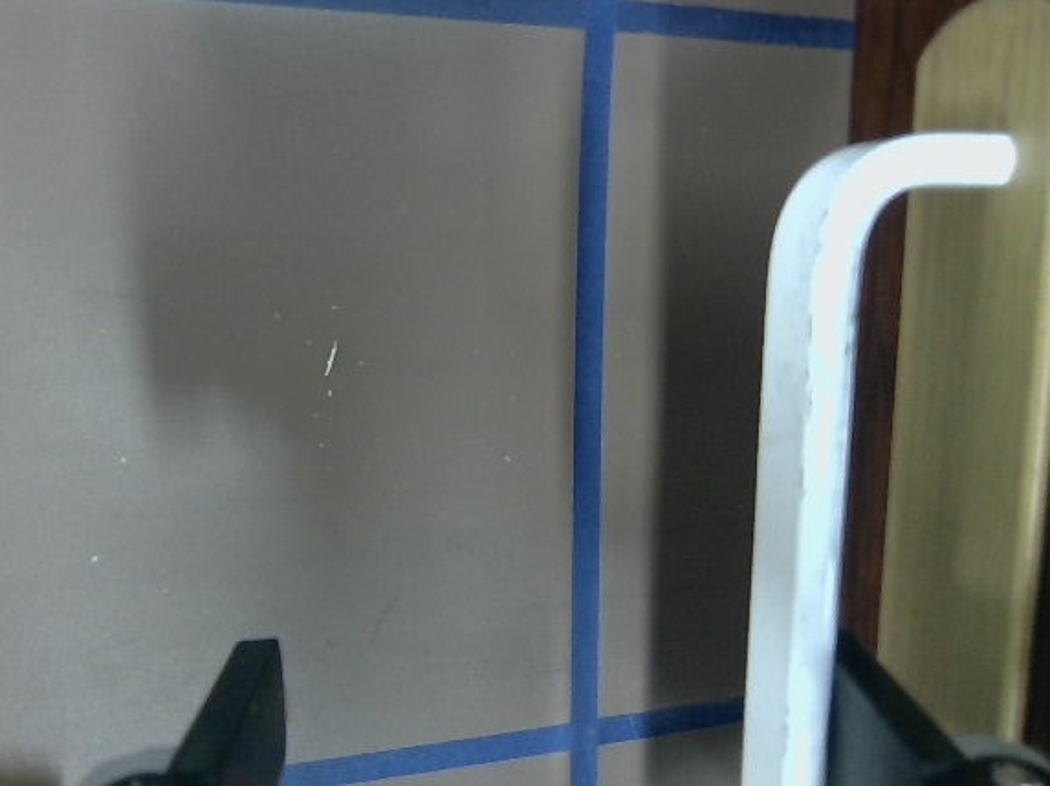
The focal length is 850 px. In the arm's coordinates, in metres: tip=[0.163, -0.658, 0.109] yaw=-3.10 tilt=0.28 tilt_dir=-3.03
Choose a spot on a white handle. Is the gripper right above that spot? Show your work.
White handle: pixel (832, 209)
Spot straight below the gripper: (413, 500)
Offset right in the image ≈ 0.045 m
Offset up in the image ≈ 0.081 m
Image right, in the arm's axes = (cos(yaw), sin(yaw)) = (cos(-3.10), sin(-3.10)) = (-0.999, -0.042)
Image up, in the arm's axes = (-sin(yaw), cos(yaw)) = (0.042, -0.999)
Move = offset right × image right + offset up × image up = 0.045 × (-0.999, -0.042) + 0.081 × (0.042, -0.999) = (-0.042, -0.083) m
New position = tip + move = (0.163, -0.658) + (-0.042, -0.083) = (0.121, -0.741) m
Distance to move = √((-0.042)² + (-0.083)²) = 0.093 m
Lined up (within 0.02 m)? 0.093 ≥ 0.02, so no
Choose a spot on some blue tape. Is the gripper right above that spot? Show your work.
Blue tape: pixel (644, 17)
Spot straight below the gripper: (413, 500)
Offset right in the image ≈ 0.077 m
Offset up in the image ≈ 0.151 m
Image right, in the arm's axes = (cos(yaw), sin(yaw)) = (cos(-3.10), sin(-3.10)) = (-0.999, -0.042)
Image up, in the arm's axes = (-sin(yaw), cos(yaw)) = (0.042, -0.999)
Move = offset right × image right + offset up × image up = 0.077 × (-0.999, -0.042) + 0.151 × (0.042, -0.999) = (-0.071, -0.154) m
New position = tip + move = (0.163, -0.658) + (-0.071, -0.154) = (0.092, -0.812) m
Distance to move = √((-0.071)² + (-0.154)²) = 0.170 m
Lined up (within 0.02 m)? 0.170 ≥ 0.02, so no
